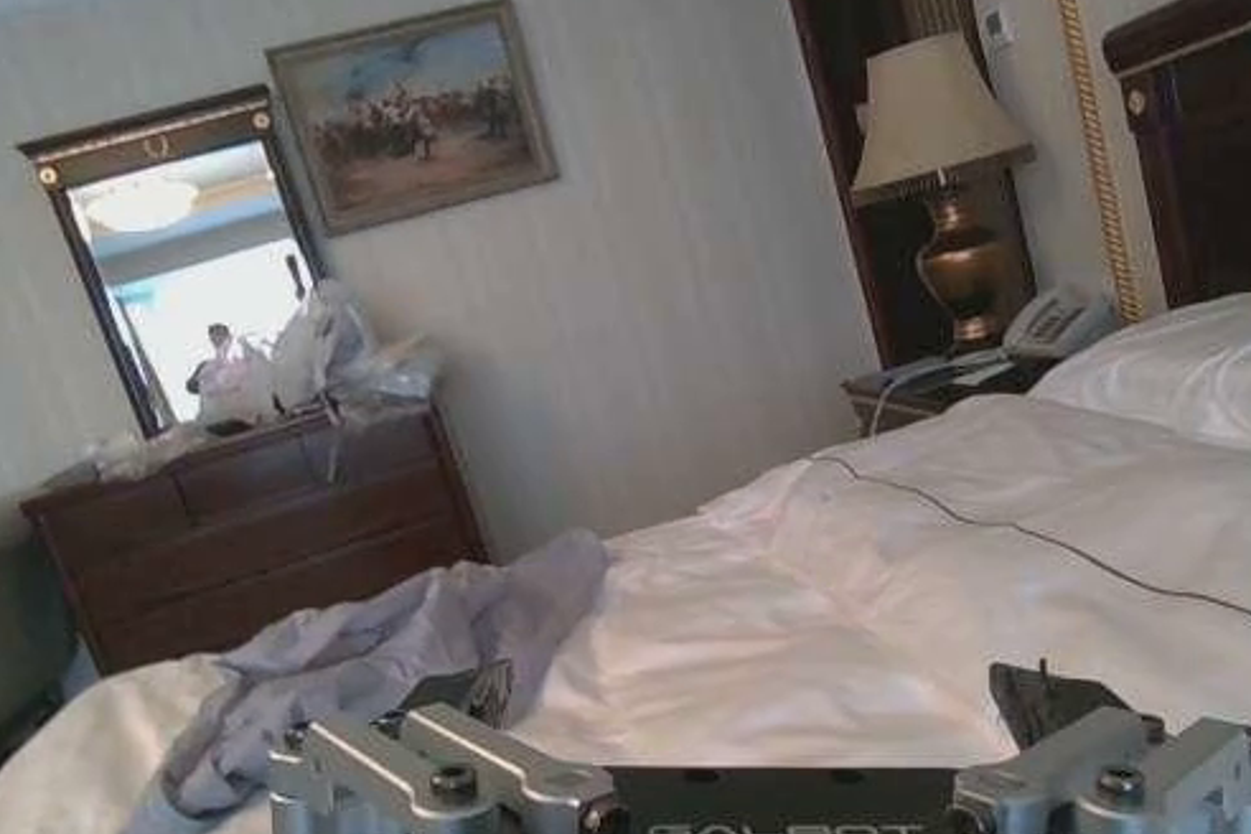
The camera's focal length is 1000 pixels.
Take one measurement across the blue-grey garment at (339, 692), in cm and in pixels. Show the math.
True size ≈ 56.3 cm
Opposite edges: (163, 760), (602, 591)
Apparent size = √((602 - 163)² + (760 - 591)²) = 470 px
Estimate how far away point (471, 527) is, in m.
3.04
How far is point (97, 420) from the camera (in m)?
3.21
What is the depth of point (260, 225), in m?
3.20
